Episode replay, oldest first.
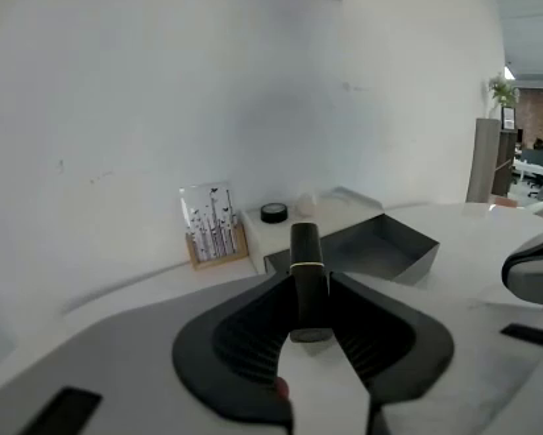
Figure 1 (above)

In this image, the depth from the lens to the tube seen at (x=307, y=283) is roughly 110mm.
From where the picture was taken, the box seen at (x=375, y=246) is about 345mm away.
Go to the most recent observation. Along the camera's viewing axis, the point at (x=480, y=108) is 609mm out.
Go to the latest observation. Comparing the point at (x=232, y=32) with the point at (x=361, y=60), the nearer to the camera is the point at (x=232, y=32).
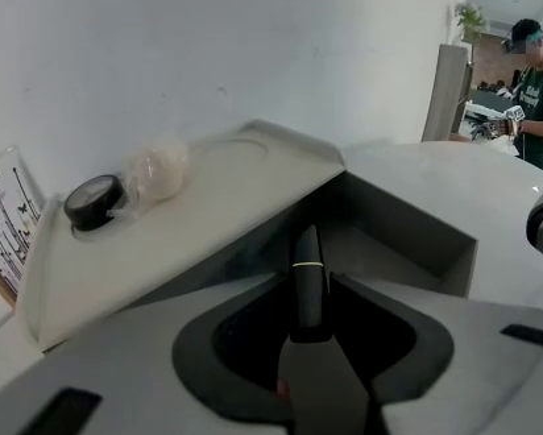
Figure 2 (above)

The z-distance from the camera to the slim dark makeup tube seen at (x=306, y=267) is 115mm.
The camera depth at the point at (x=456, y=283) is 94mm.
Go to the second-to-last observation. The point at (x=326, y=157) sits 405mm from the camera.
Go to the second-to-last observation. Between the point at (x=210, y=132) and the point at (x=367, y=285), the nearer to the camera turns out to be the point at (x=367, y=285).
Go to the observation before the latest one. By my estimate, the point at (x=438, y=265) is 284mm from the camera.
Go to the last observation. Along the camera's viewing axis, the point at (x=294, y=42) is 196mm out.
